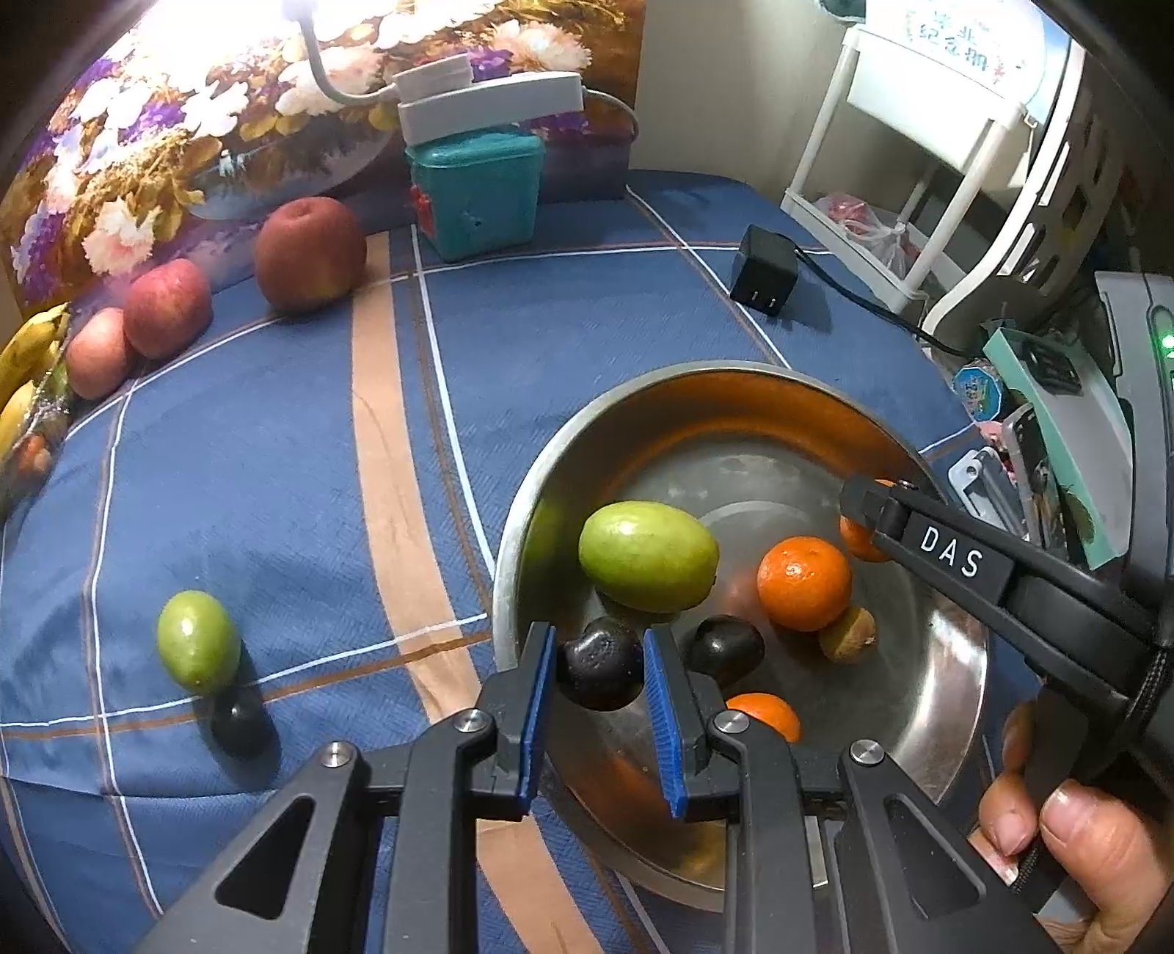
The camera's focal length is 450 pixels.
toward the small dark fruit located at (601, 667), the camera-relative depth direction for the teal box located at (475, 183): closer
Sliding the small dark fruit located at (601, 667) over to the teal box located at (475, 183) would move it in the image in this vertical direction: up.
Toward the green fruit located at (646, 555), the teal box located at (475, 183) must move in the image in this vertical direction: down.
